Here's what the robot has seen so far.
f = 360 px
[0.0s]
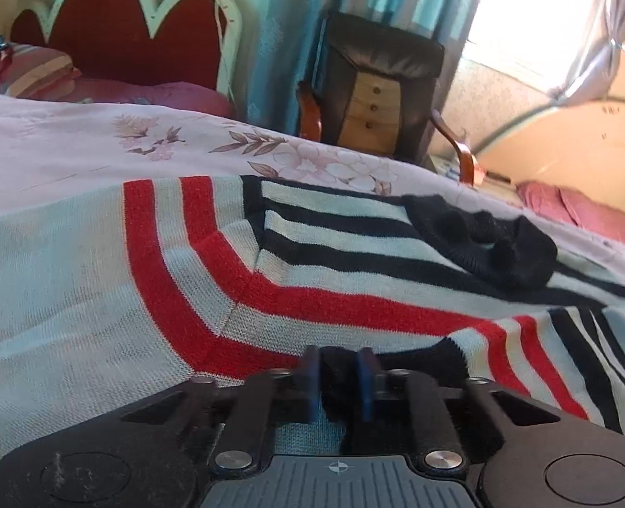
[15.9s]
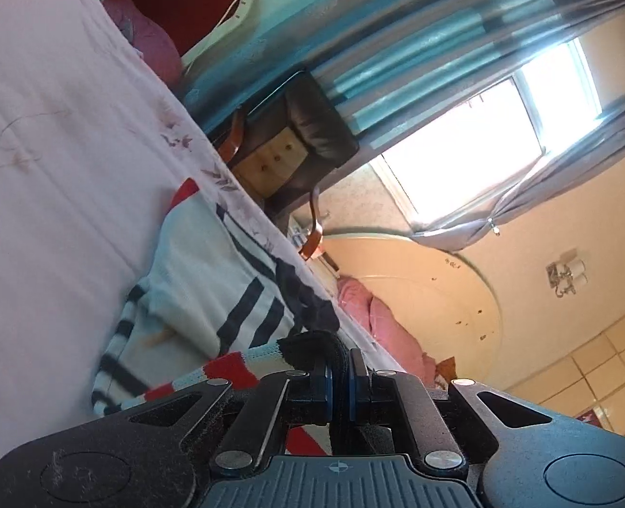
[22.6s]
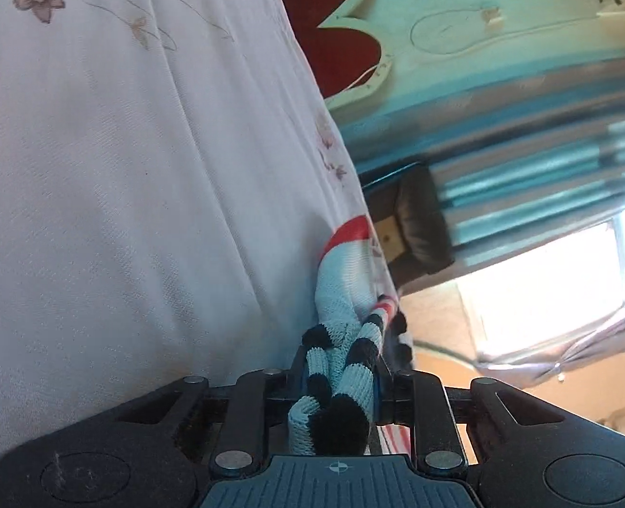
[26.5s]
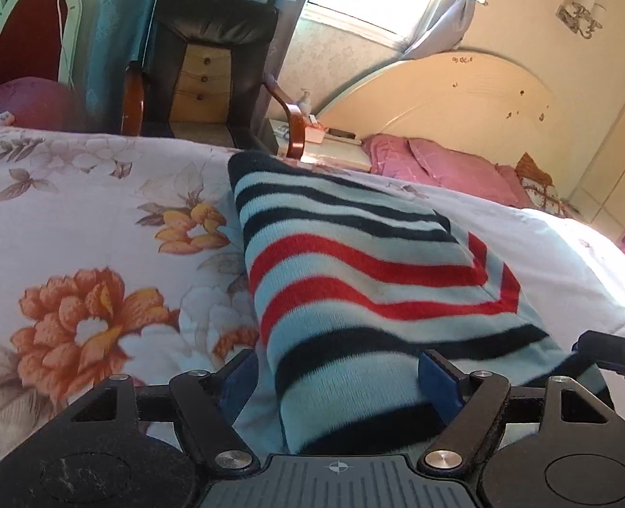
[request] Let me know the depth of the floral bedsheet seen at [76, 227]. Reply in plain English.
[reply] The floral bedsheet seen at [76, 227] has a depth from the camera of 8.7 inches.
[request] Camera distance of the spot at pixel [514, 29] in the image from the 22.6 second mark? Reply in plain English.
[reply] The depth of the spot at pixel [514, 29] in the image from the 22.6 second mark is 47.7 inches.
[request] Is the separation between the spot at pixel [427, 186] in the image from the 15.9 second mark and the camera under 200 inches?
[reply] yes
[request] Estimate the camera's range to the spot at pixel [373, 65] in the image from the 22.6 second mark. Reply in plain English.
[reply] The z-distance from the camera to the spot at pixel [373, 65] in the image from the 22.6 second mark is 53.4 inches.
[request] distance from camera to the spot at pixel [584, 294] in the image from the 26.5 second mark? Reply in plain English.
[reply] The camera sees the spot at pixel [584, 294] in the image from the 26.5 second mark at a depth of 17.1 inches.
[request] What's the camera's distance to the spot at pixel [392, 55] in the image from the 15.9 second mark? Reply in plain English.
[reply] The spot at pixel [392, 55] in the image from the 15.9 second mark sits 54.6 inches from the camera.
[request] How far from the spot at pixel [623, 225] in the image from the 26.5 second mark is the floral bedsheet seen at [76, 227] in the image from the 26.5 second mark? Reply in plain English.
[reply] The floral bedsheet seen at [76, 227] in the image from the 26.5 second mark and the spot at pixel [623, 225] in the image from the 26.5 second mark are 120.5 inches apart.
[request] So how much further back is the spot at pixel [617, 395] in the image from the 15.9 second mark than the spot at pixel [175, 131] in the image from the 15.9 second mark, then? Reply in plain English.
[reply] The range offset of the spot at pixel [617, 395] in the image from the 15.9 second mark beyond the spot at pixel [175, 131] in the image from the 15.9 second mark is 63.9 inches.
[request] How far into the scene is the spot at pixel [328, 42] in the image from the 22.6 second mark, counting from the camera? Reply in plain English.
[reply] The range from the camera to the spot at pixel [328, 42] in the image from the 22.6 second mark is 53.4 inches.
